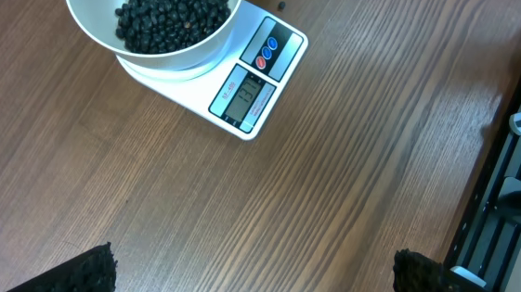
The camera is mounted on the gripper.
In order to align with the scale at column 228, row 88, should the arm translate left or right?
left
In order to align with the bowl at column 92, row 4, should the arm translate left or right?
left
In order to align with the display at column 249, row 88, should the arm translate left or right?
left
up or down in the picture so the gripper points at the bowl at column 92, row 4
up
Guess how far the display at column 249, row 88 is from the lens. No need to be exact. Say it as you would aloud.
thirty-five centimetres
